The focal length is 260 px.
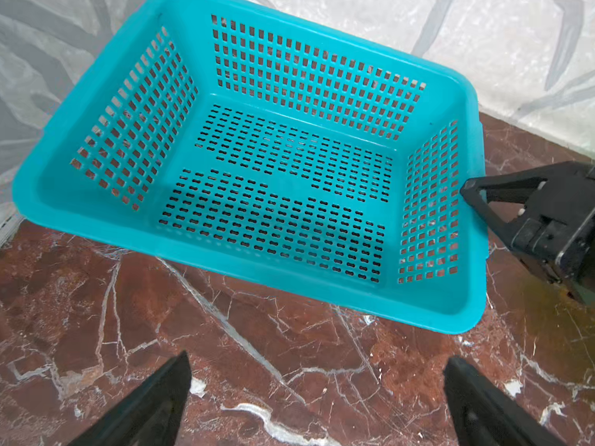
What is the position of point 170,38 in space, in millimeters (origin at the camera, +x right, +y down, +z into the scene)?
(-133, -182, 287)

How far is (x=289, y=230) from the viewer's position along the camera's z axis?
30.8 cm

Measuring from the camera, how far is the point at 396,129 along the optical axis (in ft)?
1.114

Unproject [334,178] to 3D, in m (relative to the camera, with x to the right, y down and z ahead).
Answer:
(0.049, -0.054, 0.337)

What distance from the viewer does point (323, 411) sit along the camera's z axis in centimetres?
25.1

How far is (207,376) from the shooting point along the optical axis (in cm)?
25.4

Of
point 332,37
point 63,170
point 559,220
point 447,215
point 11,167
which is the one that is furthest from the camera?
point 11,167

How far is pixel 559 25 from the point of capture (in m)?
0.325

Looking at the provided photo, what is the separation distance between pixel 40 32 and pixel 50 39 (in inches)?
0.42

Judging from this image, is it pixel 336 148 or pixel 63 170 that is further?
pixel 336 148

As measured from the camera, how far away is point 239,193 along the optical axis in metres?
0.317

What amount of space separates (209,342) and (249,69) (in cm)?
29.4

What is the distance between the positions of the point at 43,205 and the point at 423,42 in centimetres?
50.0

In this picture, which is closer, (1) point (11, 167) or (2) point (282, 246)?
(2) point (282, 246)

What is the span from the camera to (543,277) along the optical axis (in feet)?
0.569

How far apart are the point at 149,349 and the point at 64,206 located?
13.9 cm

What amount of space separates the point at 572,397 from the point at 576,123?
0.400 m

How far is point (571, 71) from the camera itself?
35.8 centimetres

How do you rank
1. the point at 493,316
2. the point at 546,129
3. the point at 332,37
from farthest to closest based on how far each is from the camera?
the point at 546,129, the point at 493,316, the point at 332,37

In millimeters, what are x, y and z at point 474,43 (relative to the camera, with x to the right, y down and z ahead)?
(268, -254, 379)

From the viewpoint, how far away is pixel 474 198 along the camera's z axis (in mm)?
213

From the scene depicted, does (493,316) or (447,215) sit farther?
(493,316)

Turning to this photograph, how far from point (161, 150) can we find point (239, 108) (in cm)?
11.4
